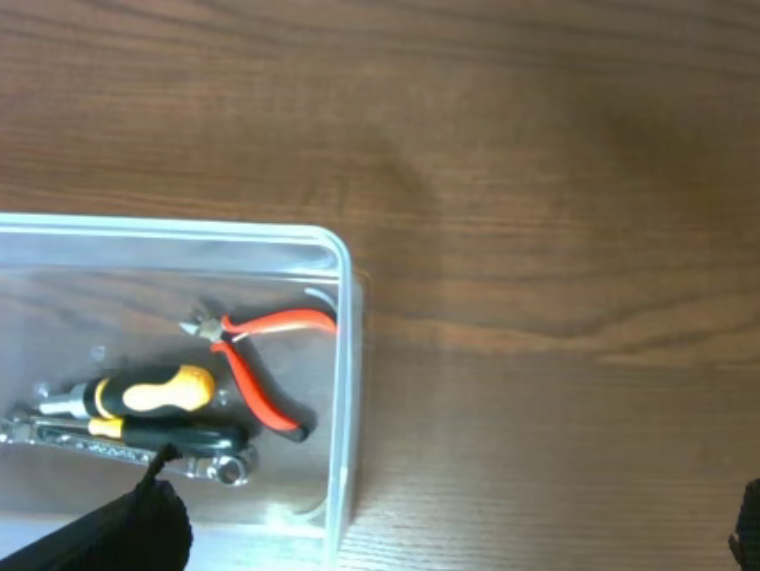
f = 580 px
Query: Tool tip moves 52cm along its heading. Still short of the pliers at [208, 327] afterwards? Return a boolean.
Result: False
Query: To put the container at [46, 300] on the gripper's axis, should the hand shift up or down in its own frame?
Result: down
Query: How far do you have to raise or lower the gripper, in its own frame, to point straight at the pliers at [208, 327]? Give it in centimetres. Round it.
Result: down by 9
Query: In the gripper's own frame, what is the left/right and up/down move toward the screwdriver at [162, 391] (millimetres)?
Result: left by 178; down by 111
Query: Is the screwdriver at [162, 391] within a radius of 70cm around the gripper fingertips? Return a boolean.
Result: True
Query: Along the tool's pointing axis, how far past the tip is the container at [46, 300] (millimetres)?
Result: 271
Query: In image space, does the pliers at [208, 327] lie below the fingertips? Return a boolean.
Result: False
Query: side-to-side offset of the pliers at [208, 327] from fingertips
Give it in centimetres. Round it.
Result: left by 16
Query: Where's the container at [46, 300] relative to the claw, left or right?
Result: left
